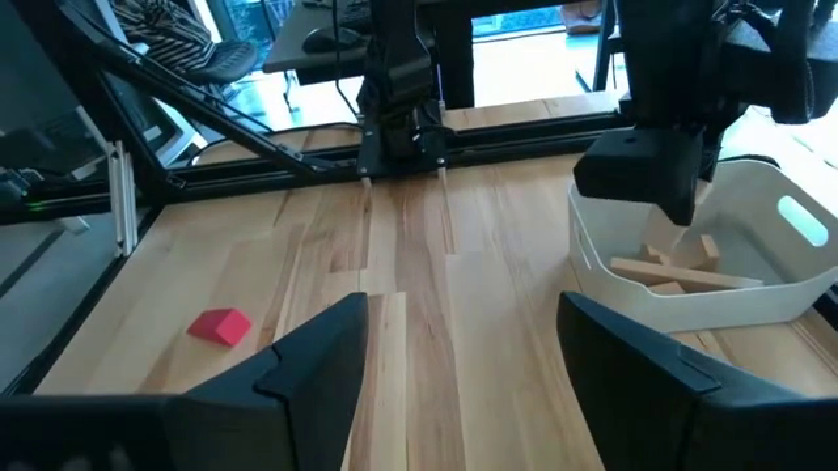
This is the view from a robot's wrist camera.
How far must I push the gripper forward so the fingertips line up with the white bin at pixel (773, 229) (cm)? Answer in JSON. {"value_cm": 27.8}
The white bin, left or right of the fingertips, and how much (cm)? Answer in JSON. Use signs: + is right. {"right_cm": 31.4}
